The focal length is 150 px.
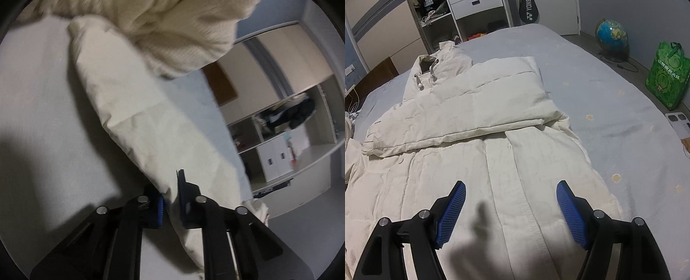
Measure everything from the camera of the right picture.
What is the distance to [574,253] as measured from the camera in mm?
89

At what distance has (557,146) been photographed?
163 millimetres

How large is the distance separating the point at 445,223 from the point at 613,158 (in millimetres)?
199

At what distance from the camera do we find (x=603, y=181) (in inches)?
4.89

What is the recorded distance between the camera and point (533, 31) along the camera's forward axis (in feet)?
2.149

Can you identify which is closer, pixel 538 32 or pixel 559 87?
pixel 559 87

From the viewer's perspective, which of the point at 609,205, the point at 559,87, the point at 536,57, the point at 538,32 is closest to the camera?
the point at 609,205

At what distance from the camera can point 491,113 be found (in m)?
0.211

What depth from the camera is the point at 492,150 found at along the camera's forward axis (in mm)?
188

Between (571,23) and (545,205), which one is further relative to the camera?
(571,23)

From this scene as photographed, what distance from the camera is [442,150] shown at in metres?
0.215

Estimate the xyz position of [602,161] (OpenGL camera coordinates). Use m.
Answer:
(0.111, -0.028, -0.175)

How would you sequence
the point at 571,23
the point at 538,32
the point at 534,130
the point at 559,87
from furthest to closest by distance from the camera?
1. the point at 571,23
2. the point at 538,32
3. the point at 559,87
4. the point at 534,130

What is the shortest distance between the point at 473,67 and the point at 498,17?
1.785m

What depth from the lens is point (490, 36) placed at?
28.82 inches

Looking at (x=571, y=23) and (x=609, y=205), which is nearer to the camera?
(x=609, y=205)

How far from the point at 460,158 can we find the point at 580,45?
73.70 inches

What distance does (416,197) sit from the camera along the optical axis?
0.161 metres

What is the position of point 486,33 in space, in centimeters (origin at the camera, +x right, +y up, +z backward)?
(-35.3, 128.9, -148.2)

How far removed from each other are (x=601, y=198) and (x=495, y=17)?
212.8 cm

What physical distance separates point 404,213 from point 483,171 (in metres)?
0.133

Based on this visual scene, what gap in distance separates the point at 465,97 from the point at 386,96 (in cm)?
80.6

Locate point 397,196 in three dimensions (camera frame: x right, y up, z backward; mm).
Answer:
(-186, -86, -169)
